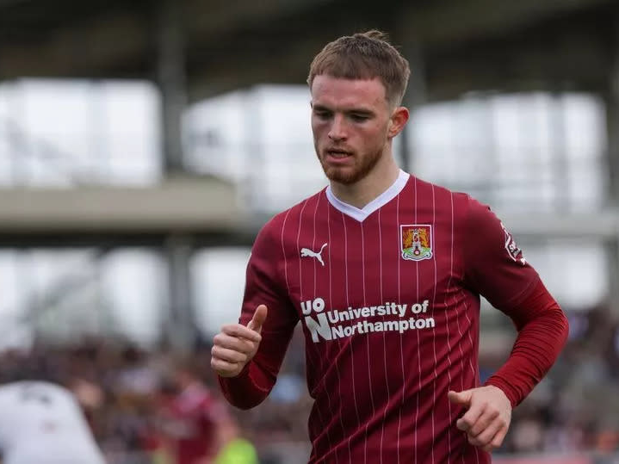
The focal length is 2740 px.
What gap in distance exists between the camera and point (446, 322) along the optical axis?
25.5ft

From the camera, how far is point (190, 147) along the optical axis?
204ft

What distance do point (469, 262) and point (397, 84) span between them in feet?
1.81

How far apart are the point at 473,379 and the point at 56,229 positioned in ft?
163

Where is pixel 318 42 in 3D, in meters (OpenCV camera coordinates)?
(0.23, -4.53, 65.50)

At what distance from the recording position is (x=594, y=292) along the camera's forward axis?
6712 centimetres

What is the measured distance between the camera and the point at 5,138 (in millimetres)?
56534

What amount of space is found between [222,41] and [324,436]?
56493 millimetres

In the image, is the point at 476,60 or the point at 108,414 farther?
the point at 476,60

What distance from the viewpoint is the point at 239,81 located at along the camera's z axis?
64813 mm

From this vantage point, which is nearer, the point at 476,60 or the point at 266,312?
the point at 266,312

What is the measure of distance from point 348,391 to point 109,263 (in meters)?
53.7

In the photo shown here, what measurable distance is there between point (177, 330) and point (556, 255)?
11945 mm

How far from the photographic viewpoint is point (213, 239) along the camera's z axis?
62564 millimetres

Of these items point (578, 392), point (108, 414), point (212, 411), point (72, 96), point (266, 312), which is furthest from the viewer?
point (72, 96)

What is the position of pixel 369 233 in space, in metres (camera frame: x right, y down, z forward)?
(0.17, 0.00, 7.92)

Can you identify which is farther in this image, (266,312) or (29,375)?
(29,375)

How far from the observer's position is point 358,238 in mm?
7937

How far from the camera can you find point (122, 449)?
35.2 meters

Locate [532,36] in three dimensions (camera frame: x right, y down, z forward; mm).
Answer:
(5516, -4835, 67685)

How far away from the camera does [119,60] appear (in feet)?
205

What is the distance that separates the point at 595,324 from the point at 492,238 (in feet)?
150

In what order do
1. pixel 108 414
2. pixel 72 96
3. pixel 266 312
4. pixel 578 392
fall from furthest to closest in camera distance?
pixel 72 96 → pixel 578 392 → pixel 108 414 → pixel 266 312
